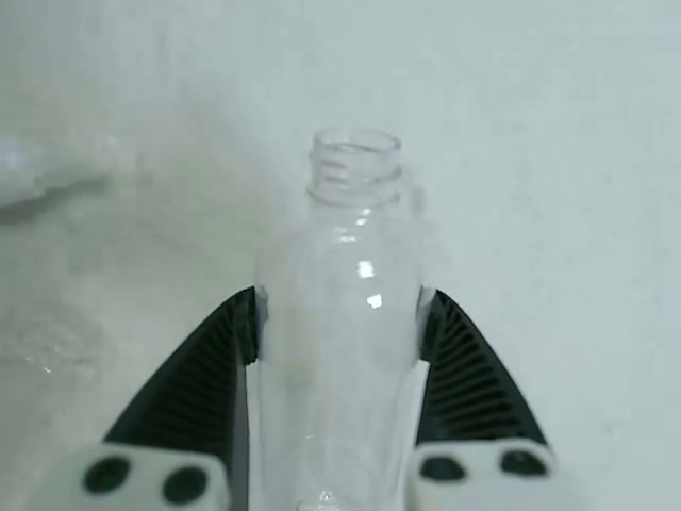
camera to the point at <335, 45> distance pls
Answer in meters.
about 0.178 meters
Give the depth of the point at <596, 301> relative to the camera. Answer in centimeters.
about 19.8 centimeters
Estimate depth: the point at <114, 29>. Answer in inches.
about 6.8 inches
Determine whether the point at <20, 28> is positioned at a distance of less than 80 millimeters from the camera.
no
